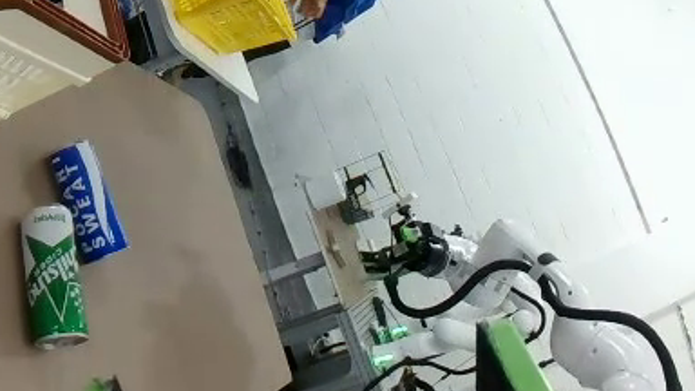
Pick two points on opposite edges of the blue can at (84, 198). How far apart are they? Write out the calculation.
Actual size ≈ 12.6 cm
Edges: (67, 148), (105, 255)
Size in the image = sqrt((105 - 67)^2 + (255 - 148)^2) = 114 px
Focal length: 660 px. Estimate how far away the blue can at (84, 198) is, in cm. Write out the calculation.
Depth = focal length * actual size / size in the image = 660 * 12.6 / 114 = 72.9 cm
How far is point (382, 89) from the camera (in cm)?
395.9
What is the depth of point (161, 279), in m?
0.92
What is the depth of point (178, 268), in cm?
100.4
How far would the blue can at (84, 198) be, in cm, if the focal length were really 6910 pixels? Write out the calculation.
Depth = focal length * actual size / size in the image = 6910 * 12.6 / 114 = 763.7 cm
